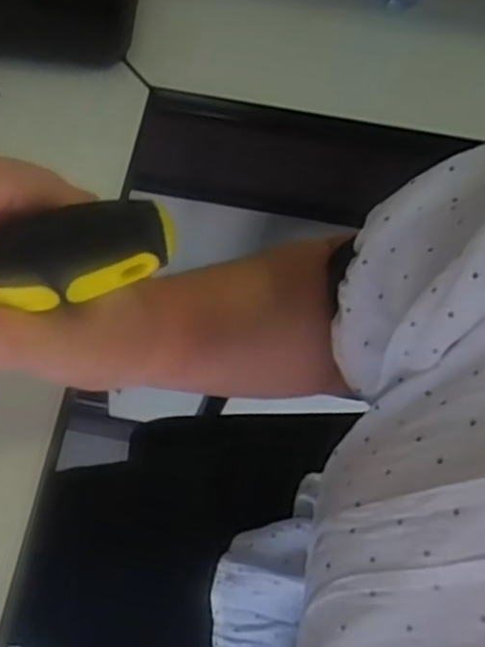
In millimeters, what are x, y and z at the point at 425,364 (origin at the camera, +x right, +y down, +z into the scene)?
(75, 15, 307)

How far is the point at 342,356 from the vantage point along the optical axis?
0.36 metres

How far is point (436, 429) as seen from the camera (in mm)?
295

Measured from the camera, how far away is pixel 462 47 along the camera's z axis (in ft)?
1.85

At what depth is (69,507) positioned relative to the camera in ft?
1.91

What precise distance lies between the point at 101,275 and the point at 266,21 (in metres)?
0.42

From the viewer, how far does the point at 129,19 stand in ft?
1.57

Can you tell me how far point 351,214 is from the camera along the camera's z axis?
61.7 cm

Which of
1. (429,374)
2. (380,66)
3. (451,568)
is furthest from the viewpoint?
(380,66)

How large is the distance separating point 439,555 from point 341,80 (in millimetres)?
394

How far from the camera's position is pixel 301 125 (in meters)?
0.49

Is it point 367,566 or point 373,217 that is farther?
point 373,217

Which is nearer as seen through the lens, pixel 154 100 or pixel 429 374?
pixel 429 374

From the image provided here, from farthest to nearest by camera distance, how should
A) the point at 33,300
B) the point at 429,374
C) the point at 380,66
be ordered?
1. the point at 380,66
2. the point at 429,374
3. the point at 33,300

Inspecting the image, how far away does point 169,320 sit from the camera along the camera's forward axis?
11.36 inches

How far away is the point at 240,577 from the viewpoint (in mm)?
501

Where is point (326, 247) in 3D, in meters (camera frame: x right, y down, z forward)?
(0.050, -0.047, 0.426)

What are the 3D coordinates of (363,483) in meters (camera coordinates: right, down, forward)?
(0.050, 0.066, 0.316)

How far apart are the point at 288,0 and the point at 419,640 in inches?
18.76

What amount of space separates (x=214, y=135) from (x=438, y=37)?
0.694ft

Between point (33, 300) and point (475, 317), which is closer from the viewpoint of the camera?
point (33, 300)

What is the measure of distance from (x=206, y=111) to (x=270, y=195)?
0.14 m

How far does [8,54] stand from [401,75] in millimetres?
308
